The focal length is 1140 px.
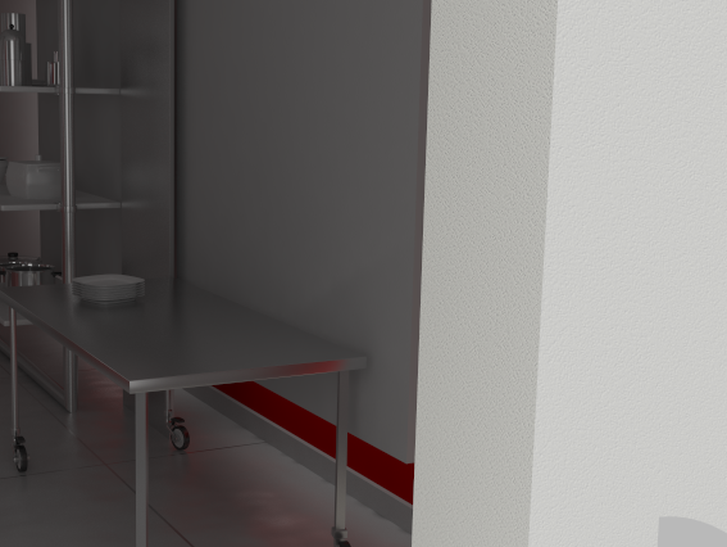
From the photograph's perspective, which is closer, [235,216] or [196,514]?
[196,514]

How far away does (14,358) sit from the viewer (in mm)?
4251

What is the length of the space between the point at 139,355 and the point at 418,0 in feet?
4.11

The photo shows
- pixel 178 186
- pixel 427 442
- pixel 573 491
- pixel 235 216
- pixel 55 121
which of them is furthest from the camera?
pixel 55 121

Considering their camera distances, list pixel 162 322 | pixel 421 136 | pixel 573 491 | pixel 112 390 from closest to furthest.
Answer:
1. pixel 573 491
2. pixel 421 136
3. pixel 162 322
4. pixel 112 390

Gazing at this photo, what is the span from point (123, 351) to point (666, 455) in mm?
1918

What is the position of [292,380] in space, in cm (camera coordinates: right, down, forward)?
(-24, 36, 383)

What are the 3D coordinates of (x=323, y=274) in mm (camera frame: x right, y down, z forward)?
(-126, 2, 3596)

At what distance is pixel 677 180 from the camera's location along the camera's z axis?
1.66 m

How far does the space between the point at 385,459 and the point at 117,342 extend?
41.8 inches

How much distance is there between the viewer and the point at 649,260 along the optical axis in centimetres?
166

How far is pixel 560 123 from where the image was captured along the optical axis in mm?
1539

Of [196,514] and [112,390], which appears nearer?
[196,514]

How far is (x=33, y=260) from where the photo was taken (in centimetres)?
609

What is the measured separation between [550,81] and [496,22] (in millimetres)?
150

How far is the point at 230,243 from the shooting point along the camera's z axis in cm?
422

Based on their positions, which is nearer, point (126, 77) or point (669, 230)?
point (669, 230)

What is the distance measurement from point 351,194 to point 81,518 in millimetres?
1455

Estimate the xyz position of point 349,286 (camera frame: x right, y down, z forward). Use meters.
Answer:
(-0.04, 0.04, 3.46)

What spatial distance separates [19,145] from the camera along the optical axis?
685cm

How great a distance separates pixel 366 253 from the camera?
336 cm

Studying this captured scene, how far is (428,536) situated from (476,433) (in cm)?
23

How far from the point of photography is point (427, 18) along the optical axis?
305cm
